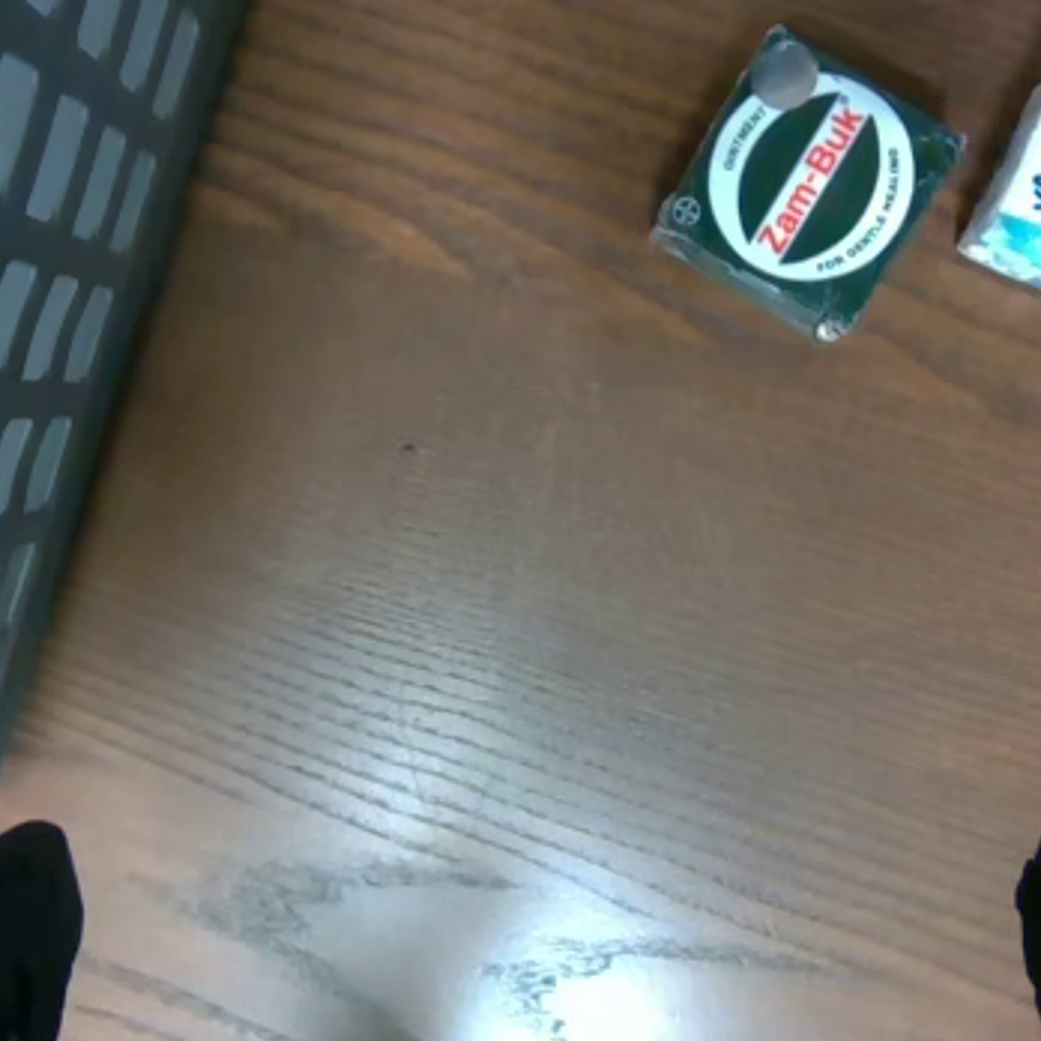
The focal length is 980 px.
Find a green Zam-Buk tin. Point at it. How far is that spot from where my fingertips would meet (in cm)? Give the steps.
Where the fingertips would meet: pixel (530, 884), depth ≈ 9.5 cm
Green Zam-Buk tin: pixel (803, 198), depth ≈ 26.4 cm
Forward = object depth - fingertip depth = 26.4 - 9.5 = 16.9 cm
Right of the fingertips ≈ 7.3 cm
Down from the fingertips ≈ -12.7 cm
Total distance = sqrt(forward^2 + right^2 + down^2) = sqrt(16.9^2 + 7.3^2 + (-12.7)^2) = 22.4 cm
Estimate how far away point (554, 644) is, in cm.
30.8
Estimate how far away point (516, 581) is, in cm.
30.6
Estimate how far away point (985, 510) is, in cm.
29.6
